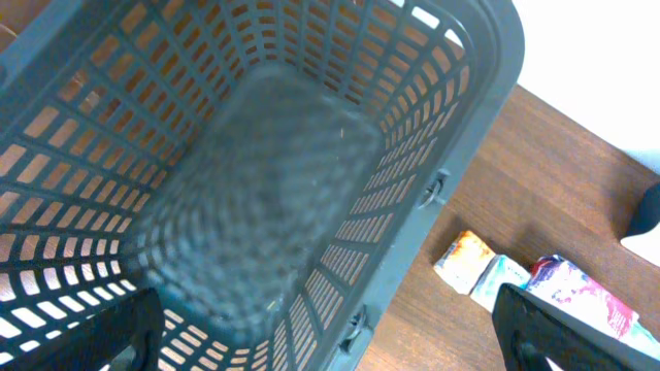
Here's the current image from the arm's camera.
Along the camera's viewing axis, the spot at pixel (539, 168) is 53.5 centimetres out.
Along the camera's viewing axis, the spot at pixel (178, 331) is 39.9 centimetres out.
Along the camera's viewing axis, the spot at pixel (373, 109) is 46.2 centimetres out.
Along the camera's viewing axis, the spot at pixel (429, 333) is 47.4 centimetres out.
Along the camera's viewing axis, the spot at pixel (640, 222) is 49.9 centimetres out.
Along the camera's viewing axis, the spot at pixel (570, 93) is 52.0 centimetres out.
